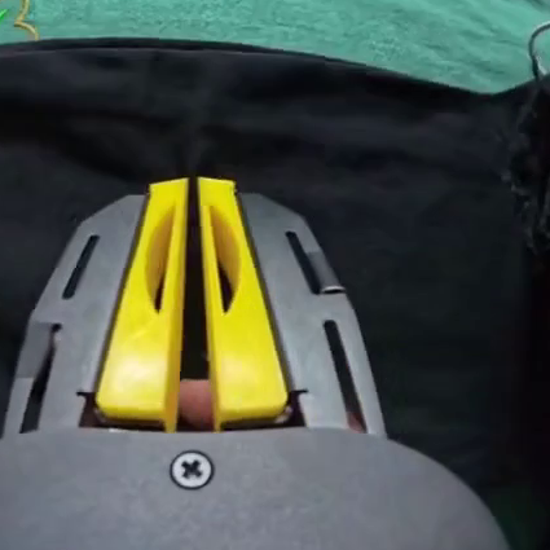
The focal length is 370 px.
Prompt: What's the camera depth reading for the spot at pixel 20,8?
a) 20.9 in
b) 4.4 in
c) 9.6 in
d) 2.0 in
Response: c)

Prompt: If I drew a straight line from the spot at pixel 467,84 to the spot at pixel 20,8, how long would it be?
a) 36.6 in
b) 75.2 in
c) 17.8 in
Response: c)

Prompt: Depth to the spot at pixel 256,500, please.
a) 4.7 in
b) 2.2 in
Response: b)

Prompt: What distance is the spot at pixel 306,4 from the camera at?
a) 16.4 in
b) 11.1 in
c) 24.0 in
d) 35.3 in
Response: b)

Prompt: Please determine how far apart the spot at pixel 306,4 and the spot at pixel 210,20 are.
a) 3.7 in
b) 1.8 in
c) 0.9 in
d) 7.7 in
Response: a)

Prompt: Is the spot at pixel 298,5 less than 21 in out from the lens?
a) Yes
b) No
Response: a)

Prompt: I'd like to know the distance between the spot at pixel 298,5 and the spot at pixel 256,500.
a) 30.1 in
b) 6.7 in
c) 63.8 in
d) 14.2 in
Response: d)

